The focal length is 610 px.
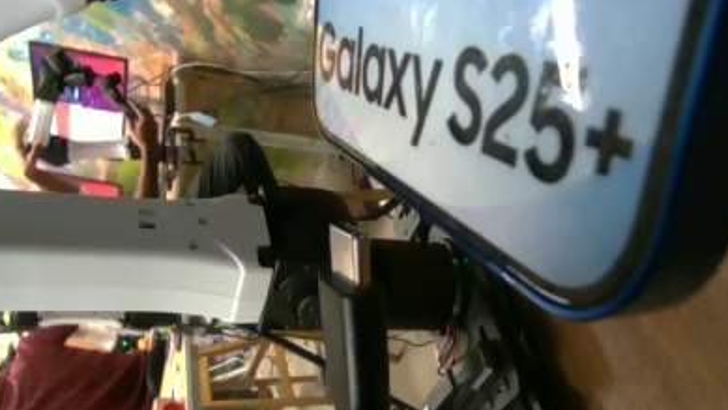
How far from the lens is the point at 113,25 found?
2114 mm

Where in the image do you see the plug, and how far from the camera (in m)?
(347, 272), 0.085 m

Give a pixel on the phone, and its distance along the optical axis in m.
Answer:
(513, 77), 0.052 m

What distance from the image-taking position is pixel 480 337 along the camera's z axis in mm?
378

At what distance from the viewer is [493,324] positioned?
0.372m

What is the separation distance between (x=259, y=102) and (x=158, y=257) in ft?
6.404

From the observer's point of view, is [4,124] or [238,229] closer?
[238,229]

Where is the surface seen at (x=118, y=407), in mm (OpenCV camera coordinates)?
(-812, 670, 1960)

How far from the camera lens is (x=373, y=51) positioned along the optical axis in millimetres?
81

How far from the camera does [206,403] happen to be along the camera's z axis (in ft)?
4.693

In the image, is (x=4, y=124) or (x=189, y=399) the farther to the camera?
(x=4, y=124)

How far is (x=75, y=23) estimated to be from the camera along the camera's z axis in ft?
6.850

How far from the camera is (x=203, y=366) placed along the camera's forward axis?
4.951 ft

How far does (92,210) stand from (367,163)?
278 mm

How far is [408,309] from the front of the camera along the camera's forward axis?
391mm

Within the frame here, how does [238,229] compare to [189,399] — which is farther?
[189,399]

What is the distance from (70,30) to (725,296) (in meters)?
2.264

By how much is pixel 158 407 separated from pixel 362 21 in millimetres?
1442

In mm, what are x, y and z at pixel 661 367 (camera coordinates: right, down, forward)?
(146, 80, 293)
